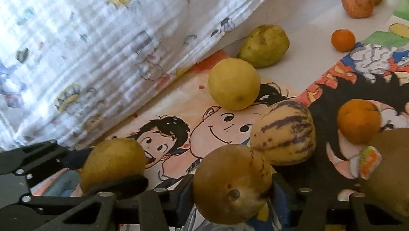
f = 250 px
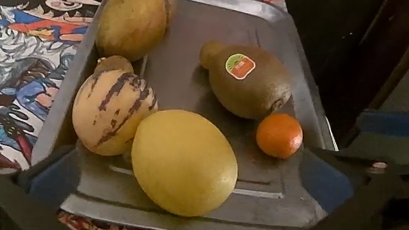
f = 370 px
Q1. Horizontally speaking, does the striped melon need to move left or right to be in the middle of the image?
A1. right

